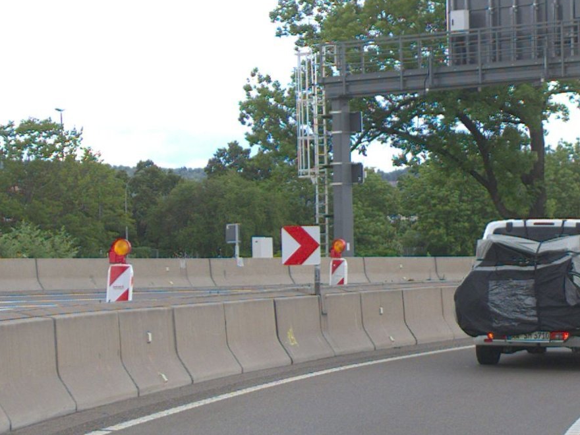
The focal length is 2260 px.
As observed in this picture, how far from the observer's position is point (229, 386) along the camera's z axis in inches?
918

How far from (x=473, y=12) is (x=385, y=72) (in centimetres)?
1309

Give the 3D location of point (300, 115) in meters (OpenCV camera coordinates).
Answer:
(0.36, -3.50, 78.27)

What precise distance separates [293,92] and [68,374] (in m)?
58.6

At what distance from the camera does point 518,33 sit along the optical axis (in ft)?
202

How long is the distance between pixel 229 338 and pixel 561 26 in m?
37.7

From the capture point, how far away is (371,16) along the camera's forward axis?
7545 centimetres

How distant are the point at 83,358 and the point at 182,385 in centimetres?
282

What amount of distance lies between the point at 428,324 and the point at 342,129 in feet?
151

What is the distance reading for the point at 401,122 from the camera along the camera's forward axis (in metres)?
77.9

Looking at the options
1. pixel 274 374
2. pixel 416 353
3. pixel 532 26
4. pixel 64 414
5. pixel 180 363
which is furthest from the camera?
pixel 532 26

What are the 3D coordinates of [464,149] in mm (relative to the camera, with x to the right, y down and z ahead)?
(6109, -2346, 79131)

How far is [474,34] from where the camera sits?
205 feet

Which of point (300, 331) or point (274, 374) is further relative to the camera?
point (300, 331)

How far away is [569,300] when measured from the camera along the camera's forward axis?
85.9 ft

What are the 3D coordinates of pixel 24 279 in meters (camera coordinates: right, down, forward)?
(-5.94, 1.38, 50.48)

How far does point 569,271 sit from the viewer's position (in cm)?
2615

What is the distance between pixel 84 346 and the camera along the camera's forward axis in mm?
19706

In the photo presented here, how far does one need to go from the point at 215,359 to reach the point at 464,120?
51672 millimetres

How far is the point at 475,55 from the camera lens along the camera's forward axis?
6283cm

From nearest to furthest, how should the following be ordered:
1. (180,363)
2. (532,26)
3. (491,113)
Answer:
(180,363), (532,26), (491,113)

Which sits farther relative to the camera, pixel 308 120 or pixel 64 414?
pixel 308 120

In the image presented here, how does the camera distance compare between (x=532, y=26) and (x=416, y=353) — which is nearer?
(x=416, y=353)
